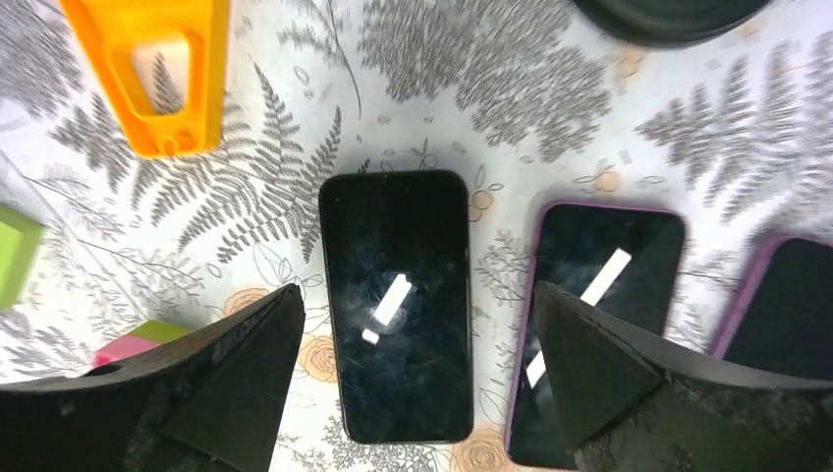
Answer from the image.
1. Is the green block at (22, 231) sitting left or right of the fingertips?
Left
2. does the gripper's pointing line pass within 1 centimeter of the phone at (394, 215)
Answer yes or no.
No
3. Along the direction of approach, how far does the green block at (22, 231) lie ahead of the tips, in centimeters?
5.6 centimeters
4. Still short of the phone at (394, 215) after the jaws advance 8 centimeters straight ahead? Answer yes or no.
No
